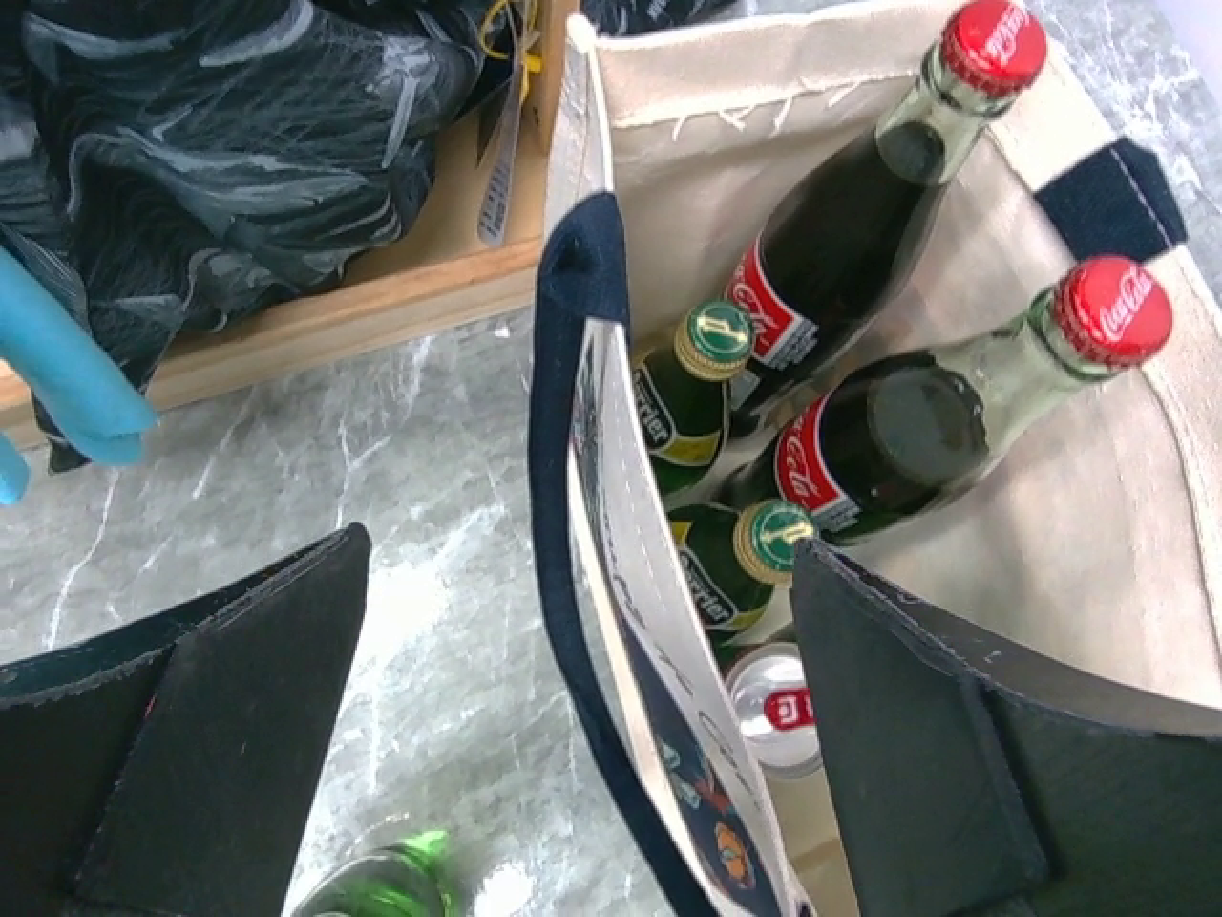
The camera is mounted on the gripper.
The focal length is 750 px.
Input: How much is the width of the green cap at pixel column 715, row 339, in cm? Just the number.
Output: 2.7
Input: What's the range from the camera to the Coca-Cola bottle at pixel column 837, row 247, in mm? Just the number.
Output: 266
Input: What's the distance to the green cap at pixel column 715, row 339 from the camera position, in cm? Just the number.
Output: 26.7
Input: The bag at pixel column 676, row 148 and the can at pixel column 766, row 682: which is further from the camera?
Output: can
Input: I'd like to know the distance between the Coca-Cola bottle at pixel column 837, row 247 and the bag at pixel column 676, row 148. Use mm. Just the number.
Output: 67
